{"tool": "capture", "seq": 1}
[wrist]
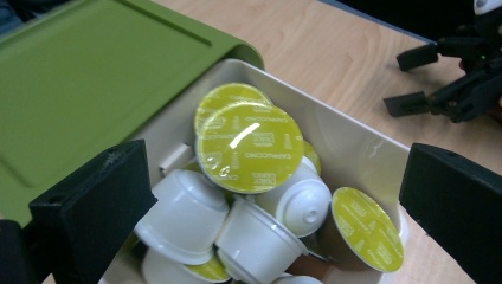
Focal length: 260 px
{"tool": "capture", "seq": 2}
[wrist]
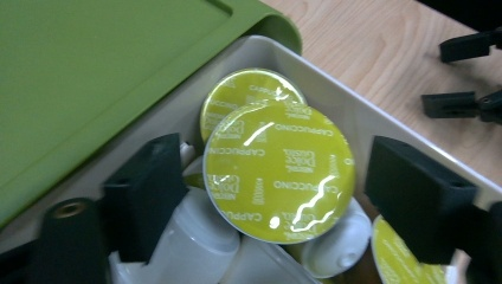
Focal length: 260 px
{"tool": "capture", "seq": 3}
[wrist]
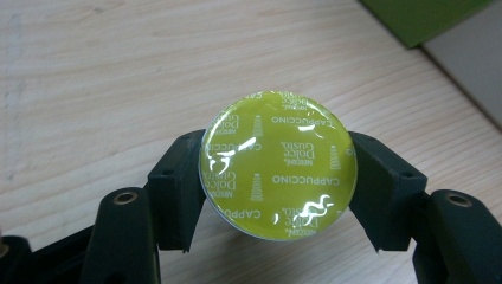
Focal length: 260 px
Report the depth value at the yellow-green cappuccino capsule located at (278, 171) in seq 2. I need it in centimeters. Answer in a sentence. From where the picture was taken, the yellow-green cappuccino capsule located at (278, 171) in seq 2 is about 8.8 centimetres away.
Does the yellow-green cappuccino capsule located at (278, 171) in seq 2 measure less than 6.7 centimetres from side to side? Yes.
